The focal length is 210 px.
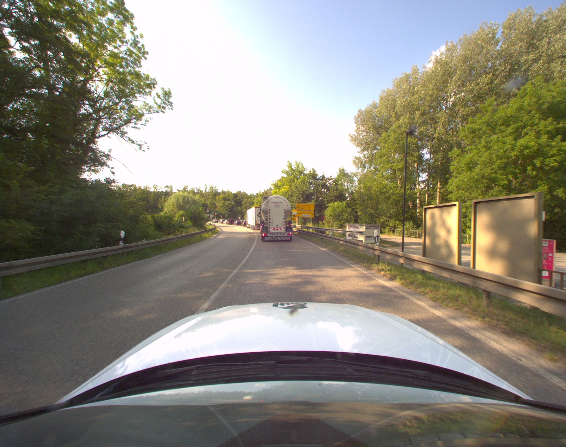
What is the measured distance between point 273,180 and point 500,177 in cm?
3503

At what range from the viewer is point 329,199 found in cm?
3777

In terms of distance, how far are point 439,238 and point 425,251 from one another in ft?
2.22

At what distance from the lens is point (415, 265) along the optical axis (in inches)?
213

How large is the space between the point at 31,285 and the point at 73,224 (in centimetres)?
541

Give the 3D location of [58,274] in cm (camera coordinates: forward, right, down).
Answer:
(603, -650, 147)

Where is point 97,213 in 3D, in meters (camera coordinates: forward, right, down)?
(9.29, -8.33, -0.38)

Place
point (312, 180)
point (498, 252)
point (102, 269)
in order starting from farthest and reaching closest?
point (312, 180) > point (102, 269) > point (498, 252)

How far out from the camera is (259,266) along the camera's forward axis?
748cm

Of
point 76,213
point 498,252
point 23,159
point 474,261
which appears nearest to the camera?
point 498,252

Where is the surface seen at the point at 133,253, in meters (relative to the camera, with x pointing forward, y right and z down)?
(9.80, -7.10, 1.41)

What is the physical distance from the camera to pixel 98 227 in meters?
8.49

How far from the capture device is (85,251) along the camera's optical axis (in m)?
8.10

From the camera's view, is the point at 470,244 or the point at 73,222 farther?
the point at 73,222

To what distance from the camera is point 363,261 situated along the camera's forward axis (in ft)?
25.7

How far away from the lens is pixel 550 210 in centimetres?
2102

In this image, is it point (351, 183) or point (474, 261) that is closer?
point (474, 261)

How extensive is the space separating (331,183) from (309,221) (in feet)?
30.6

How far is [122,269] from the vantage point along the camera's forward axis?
7.40m

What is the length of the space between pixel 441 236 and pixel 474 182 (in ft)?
67.1

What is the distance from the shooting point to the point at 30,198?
744 cm

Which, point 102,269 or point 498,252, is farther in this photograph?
point 102,269

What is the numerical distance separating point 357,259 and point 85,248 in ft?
33.2
